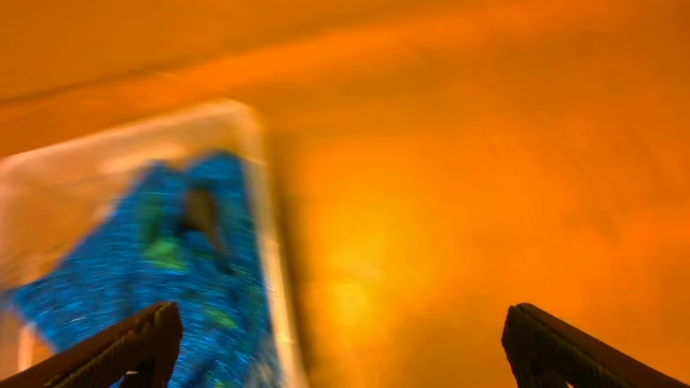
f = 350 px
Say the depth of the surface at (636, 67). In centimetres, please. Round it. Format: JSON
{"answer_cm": 47}

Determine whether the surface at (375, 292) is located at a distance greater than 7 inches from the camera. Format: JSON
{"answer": true}

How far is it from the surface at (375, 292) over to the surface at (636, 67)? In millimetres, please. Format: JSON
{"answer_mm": 468}

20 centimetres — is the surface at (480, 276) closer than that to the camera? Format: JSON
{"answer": false}

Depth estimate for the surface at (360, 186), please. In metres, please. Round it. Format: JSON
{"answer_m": 0.46}

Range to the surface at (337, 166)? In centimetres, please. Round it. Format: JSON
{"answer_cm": 47}

